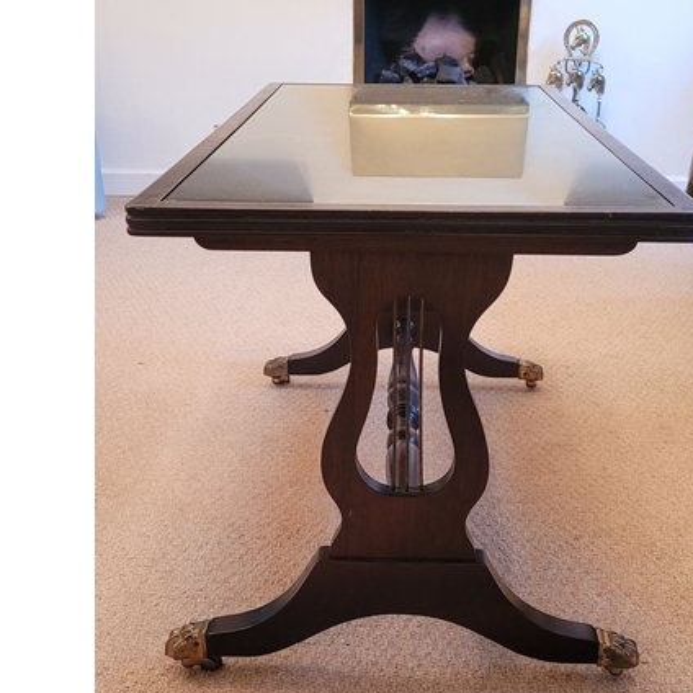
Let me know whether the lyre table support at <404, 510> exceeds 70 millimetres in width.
Yes.

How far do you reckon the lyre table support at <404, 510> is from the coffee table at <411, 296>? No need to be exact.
205 millimetres.

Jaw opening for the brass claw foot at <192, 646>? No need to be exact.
45 millimetres.

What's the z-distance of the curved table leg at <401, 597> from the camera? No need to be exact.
1122 millimetres.

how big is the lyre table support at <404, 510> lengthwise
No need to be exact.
324 millimetres.

